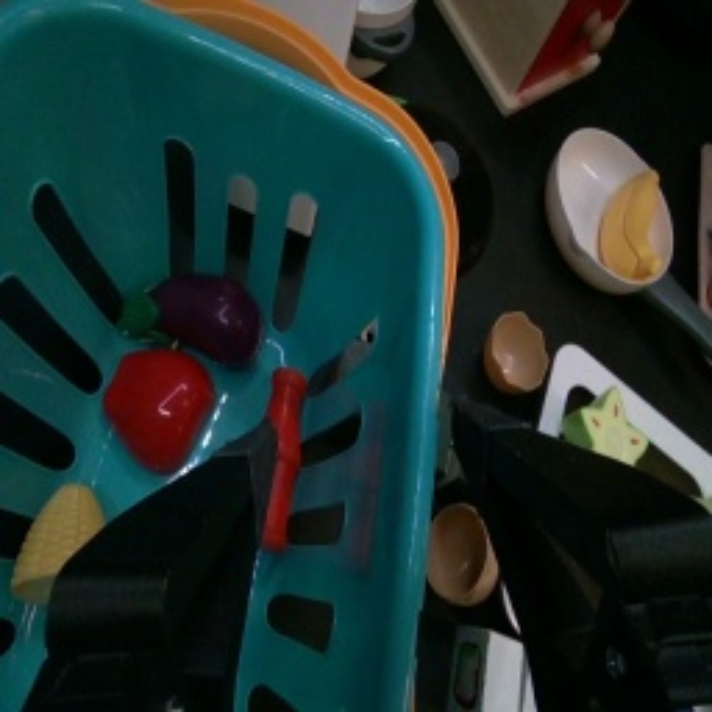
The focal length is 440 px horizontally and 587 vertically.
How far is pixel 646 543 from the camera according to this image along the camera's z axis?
72mm

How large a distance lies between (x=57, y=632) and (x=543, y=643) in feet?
0.320

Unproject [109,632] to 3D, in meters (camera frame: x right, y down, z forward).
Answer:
(-0.039, 0.033, 0.069)

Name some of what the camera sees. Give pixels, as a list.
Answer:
- teal basket (290, 140)

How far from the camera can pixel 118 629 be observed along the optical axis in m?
0.069

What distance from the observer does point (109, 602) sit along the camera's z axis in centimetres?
6.9

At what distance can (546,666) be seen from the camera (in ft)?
0.326

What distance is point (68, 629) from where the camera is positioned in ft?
0.225

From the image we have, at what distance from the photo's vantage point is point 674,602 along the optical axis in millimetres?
72

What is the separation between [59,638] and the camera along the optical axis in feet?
0.224

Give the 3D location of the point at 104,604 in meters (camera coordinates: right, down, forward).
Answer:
(-0.040, 0.029, 0.069)

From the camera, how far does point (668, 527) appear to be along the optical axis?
0.073 meters
